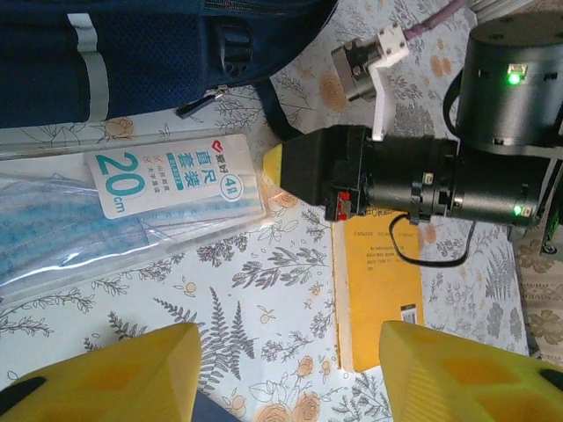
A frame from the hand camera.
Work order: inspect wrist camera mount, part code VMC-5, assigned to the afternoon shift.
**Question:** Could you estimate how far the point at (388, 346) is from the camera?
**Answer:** About 0.087 metres.

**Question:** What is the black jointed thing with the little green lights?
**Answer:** It is a robot arm with a gripper at its end.

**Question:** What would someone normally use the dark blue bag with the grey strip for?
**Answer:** It is normally used for carrying belongings around.

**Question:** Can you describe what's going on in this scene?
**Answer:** A black robot arm with a yellow-tipped gripper reaches over a table covered in a floral-patterned cloth. Around it are a dark blue bag, a clear plastic package with a white and teal label, and a yellow book or booklet. Two yellow gripper fingers poke in from the bottom edge of the view.

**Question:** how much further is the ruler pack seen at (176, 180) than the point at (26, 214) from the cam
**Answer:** About 0.058 metres.

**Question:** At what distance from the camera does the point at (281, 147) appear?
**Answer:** About 0.275 metres.

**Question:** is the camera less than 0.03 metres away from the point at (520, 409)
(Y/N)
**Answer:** N.

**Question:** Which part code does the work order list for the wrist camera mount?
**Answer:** VMC-5

